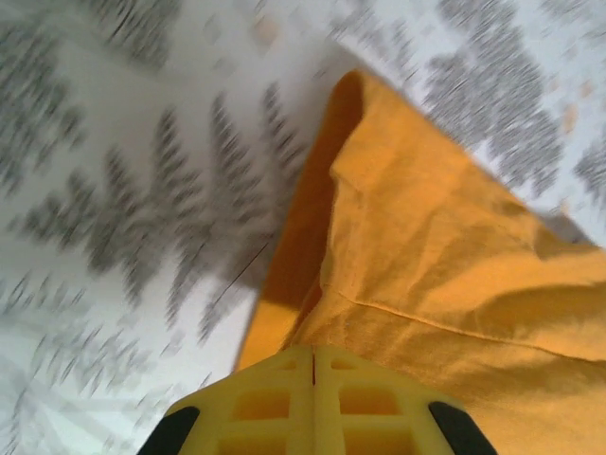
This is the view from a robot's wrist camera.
Operator: Compute the norm of the vector from the fabric near (x=445, y=256) to the surface at (x=204, y=15). Answer in centimetres.
Robot: approx 13.7 cm
Operator: Could you estimate how far the fabric near (x=445, y=256) is from the camera (centimetres)?
Robot: Roughly 16.9 cm from the viewpoint.
Operator: What's the camera's distance to the surface at (x=204, y=15) (centimetres)?
Robot: Roughly 11.9 cm from the viewpoint.
Operator: depth of the surface at (x=367, y=239)
Answer in centimetres.
Robot: Approximately 14.8 cm.
Operator: What's the camera's distance to the surface at (x=514, y=261) (centimetres)?
Robot: It's 19.3 cm away.
Operator: how far away is the surface at (x=560, y=141) from the camera in this shot
Answer in centimetres.
Robot: I'd estimate 22.5 cm.
Operator: Which is more close to camera, the surface at (x=237, y=263) or the surface at (x=50, y=198)?
Robot: The surface at (x=50, y=198) is nearer.
Operator: I need to know if the surface at (x=59, y=415) is closer than 6 cm to the camera. True or false?
Robot: false
